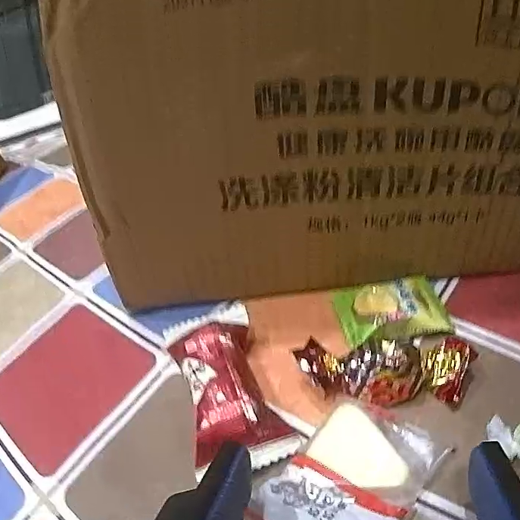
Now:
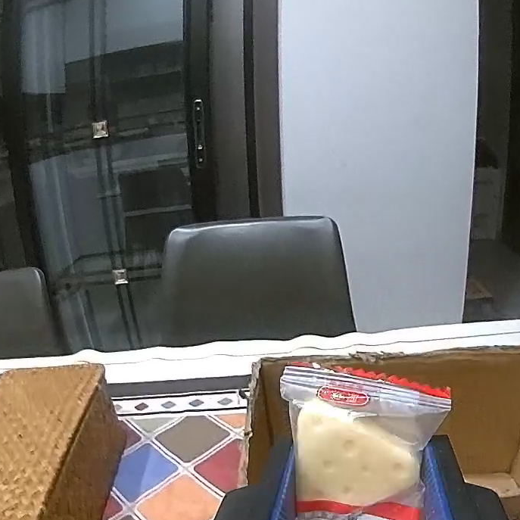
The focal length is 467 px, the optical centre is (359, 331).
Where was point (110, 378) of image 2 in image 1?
[6, 135]
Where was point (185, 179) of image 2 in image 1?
hidden
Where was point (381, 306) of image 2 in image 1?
hidden
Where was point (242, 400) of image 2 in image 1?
hidden
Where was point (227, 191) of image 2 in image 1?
hidden
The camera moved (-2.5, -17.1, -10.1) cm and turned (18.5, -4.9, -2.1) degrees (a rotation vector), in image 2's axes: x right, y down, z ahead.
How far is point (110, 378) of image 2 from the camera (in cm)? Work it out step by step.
Match in image 1: (6, 135)
Lens distortion: too large to triangulate
Depth ≈ 59.5 cm
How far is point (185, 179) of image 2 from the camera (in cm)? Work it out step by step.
Match in image 1: hidden, so can't triangulate
Depth ≈ 136.8 cm
